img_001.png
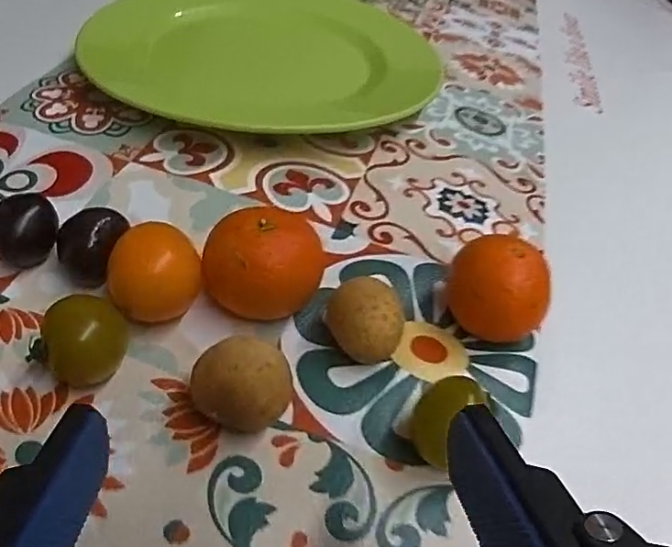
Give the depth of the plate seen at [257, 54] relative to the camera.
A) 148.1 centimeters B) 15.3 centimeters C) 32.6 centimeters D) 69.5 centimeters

C)

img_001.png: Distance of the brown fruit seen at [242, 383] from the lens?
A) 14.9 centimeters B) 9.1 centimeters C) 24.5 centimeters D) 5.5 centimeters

A)

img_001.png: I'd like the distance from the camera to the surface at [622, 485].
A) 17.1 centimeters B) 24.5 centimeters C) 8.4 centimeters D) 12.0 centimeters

A)

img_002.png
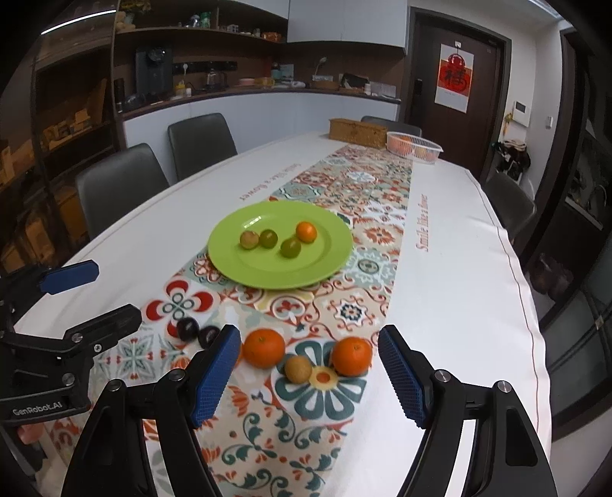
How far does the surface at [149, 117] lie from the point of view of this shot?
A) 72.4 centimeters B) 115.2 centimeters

A)

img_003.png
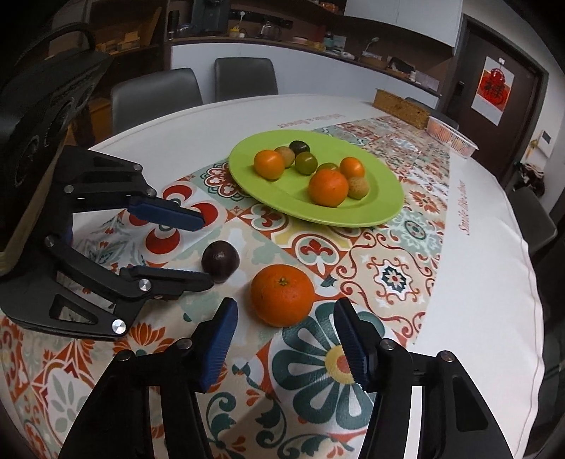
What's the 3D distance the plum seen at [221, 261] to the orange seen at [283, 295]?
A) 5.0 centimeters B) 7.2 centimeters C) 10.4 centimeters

A)

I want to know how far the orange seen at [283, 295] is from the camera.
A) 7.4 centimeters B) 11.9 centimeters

B)

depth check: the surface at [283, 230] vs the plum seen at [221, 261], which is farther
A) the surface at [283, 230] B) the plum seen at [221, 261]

A)

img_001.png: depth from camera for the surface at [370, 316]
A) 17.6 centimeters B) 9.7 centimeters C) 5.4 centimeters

A)

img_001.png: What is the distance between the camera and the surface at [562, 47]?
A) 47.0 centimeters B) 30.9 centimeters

A)

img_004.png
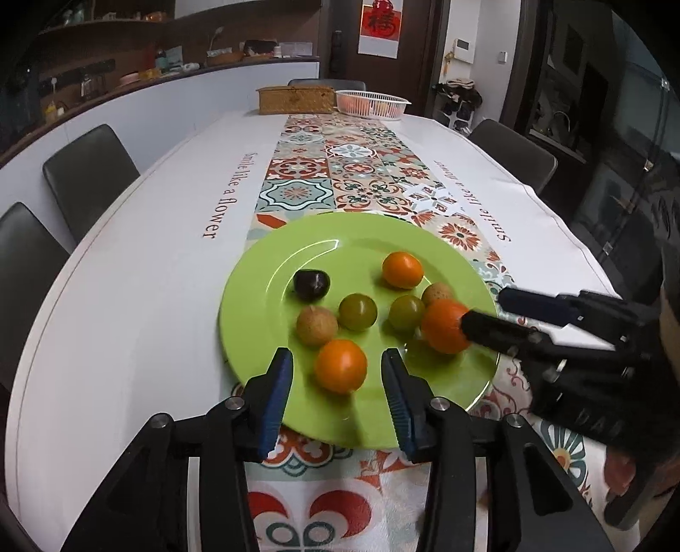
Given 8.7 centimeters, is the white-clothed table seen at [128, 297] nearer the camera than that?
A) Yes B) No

B)

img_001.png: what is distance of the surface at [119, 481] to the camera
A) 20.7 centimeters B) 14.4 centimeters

B)

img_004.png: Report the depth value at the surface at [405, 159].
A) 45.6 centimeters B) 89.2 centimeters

A)

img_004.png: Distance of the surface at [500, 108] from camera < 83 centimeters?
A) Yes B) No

B)

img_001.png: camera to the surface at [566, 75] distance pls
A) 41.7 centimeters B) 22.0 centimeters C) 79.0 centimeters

A)

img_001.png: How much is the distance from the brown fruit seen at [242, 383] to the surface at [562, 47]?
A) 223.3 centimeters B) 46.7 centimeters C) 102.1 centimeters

B)

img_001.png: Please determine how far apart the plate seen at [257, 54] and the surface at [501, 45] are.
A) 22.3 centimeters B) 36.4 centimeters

A)

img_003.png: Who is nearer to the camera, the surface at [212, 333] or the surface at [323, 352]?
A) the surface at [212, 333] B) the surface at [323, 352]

A)

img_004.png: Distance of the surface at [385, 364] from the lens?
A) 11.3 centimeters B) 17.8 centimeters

A)

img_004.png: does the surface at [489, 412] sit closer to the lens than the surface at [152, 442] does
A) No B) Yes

A)

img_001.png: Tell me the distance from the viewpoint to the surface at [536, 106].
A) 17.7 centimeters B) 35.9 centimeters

B)

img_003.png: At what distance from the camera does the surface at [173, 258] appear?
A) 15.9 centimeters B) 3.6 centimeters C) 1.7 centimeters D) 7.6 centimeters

A)

